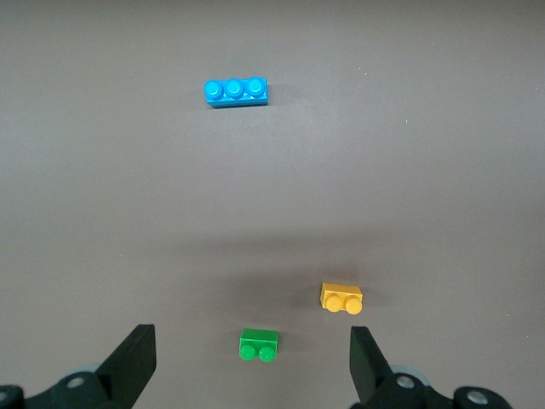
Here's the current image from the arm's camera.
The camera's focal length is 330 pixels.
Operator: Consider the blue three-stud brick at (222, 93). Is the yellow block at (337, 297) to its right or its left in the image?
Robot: right
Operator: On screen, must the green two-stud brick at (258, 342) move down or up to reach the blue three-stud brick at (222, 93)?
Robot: up
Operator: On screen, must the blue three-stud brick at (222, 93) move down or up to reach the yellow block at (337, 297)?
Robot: down
